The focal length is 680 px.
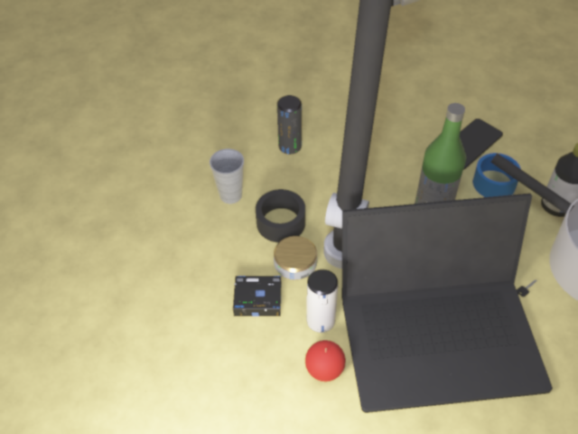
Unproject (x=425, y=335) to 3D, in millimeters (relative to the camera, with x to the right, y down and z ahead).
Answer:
(245, 212, 1219)

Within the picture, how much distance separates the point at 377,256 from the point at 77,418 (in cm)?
58.5

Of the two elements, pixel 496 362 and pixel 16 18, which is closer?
pixel 496 362

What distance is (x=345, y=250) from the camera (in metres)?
1.20

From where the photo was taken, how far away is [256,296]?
125.8 centimetres

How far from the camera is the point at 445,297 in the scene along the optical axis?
4.164 feet

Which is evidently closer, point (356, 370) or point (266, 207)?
point (356, 370)

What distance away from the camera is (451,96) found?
163.5 cm

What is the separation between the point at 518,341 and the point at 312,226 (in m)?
0.45

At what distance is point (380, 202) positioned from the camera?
1.43 m

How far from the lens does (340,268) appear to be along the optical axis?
132.3 centimetres

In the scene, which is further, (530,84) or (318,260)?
(530,84)

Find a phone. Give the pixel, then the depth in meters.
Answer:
[478, 139], 1.531 meters

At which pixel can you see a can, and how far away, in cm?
(289, 124), 144.5 cm

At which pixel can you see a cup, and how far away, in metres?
(228,181), 1.368 metres

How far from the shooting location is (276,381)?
3.882 feet

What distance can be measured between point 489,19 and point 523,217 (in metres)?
0.83

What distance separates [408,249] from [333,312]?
174mm

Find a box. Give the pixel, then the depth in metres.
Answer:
(257, 296), 1.258 metres

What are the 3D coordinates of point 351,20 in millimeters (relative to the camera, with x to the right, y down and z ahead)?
(169, -527, 1830)

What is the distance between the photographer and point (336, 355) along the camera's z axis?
1144 mm
